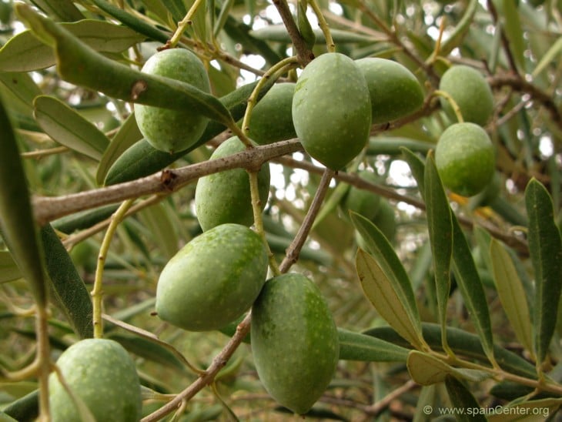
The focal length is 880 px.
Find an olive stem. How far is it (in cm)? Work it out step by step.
Location: (157, 181)
Edge pixels: (35, 213), (300, 146)
Apparent span = sqrt((300 - 35)^2 + (213 - 146)^2) = 273 px
True span: about 4.8 cm
Distance = focal length * true span / apparent span = 880 * 4.8 / 273 = 15.5 cm
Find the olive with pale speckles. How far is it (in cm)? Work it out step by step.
Location: (294, 341)
Edge pixels: (288, 273), (302, 413)
Apparent span = sqrt((302 - 288)^2 + (413 - 273)^2) = 141 px
True span: about 2.7 cm
Distance = focal length * true span / apparent span = 880 * 2.7 / 141 = 16.9 cm
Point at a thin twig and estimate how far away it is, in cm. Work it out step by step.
Location: (207, 373)
Edge pixels: (152, 421), (250, 316)
Apparent span = sqrt((250 - 152)^2 + (421 - 316)^2) = 144 px
True span: about 3.1 cm
Distance = focal length * true span / apparent span = 880 * 3.1 / 144 = 18.9 cm
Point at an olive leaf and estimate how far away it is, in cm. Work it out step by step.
Location: (118, 73)
Edge pixels: (15, 8), (232, 124)
Apparent span = sqrt((232 - 15)^2 + (124 - 8)^2) = 246 px
True span: about 4.2 cm
Distance = focal length * true span / apparent span = 880 * 4.2 / 246 = 15.0 cm
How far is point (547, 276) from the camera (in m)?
0.224
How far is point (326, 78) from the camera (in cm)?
17.2
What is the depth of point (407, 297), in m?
0.216
